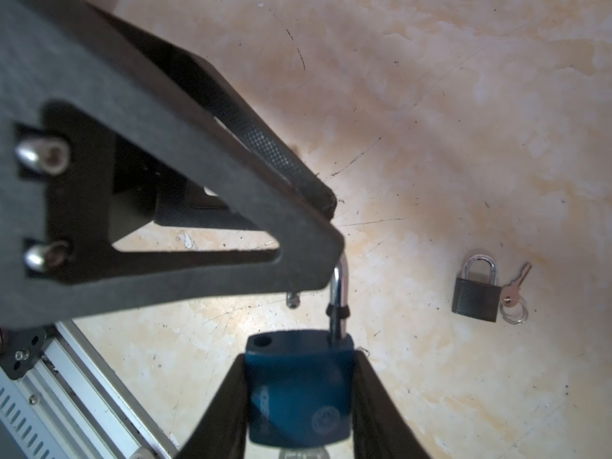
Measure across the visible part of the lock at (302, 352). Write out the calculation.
Real size ≈ 3.6 cm
Edges: (244, 356), (353, 349)
Size in pixels = √((353 - 244)² + (356 - 349)²) = 109 px
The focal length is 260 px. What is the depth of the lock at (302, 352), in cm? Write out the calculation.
Depth = focal length · real size / size in pixels = 260 · 3.6 / 109 = 8.6 cm
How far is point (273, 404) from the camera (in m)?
0.083
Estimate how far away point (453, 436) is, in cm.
22.0
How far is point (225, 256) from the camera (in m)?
0.068
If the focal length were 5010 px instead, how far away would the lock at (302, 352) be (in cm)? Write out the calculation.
Depth = focal length · real size / size in pixels = 5010 · 3.6 / 109 = 165.5 cm
